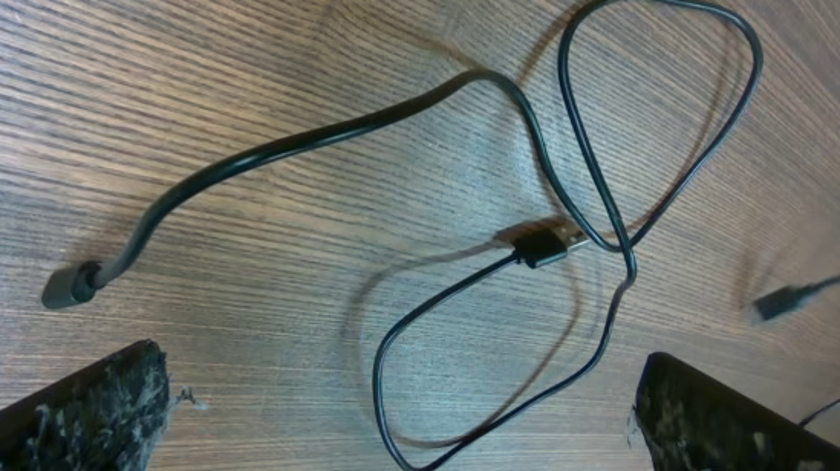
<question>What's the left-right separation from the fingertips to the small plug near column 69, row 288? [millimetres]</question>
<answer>94 mm to the left.</answer>
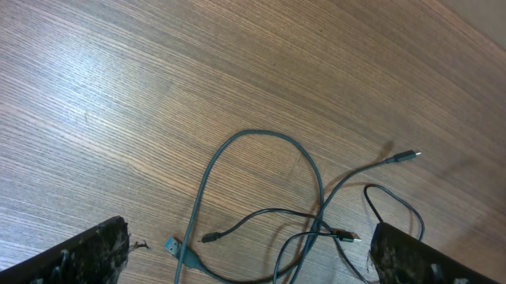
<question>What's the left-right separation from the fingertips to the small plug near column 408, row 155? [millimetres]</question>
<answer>206 mm to the right.</answer>
